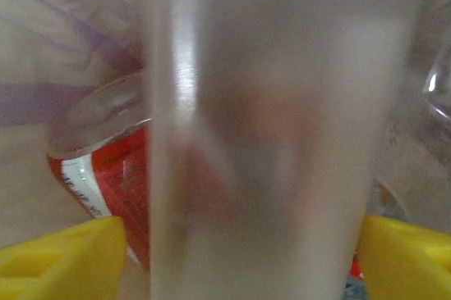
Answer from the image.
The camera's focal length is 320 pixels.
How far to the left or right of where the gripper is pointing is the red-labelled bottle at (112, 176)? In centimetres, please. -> left by 4.6
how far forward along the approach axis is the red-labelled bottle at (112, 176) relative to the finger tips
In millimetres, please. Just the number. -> 25
